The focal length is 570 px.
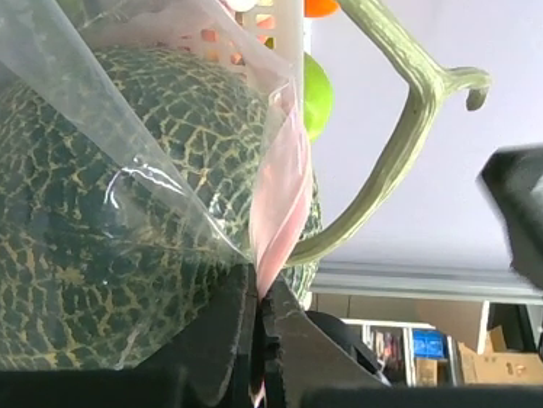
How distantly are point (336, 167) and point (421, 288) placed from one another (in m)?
0.20

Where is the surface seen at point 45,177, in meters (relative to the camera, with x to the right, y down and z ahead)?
(-0.049, -0.006, 0.122)

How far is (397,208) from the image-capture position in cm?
67.1

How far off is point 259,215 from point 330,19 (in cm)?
42.3

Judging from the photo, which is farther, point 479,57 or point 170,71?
point 479,57

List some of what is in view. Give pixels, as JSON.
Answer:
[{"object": "bag", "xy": [19, 29]}]

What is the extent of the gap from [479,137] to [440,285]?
210 mm

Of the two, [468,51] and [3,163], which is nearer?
[3,163]

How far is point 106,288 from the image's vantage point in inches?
4.74

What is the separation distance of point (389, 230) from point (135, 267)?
1.975 feet

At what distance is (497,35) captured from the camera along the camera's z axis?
0.51 m

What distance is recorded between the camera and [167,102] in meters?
0.13

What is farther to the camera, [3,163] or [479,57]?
[479,57]

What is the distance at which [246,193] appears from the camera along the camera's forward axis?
0.13 metres

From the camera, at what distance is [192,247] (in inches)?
4.90

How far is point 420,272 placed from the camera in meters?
0.73

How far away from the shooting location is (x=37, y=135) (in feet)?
0.41

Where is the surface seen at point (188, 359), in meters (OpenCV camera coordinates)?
(-0.013, 0.023, 0.085)
